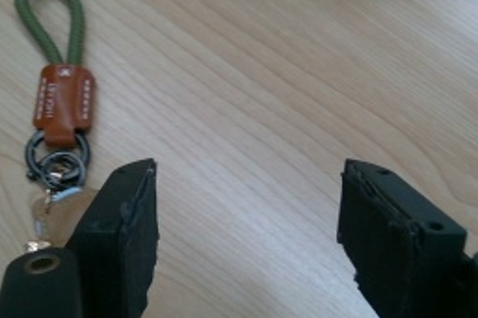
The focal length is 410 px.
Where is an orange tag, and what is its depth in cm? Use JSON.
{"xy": [66, 88], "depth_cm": 18.6}
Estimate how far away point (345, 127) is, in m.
0.194
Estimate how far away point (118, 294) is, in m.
0.072
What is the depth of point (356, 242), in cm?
9.1
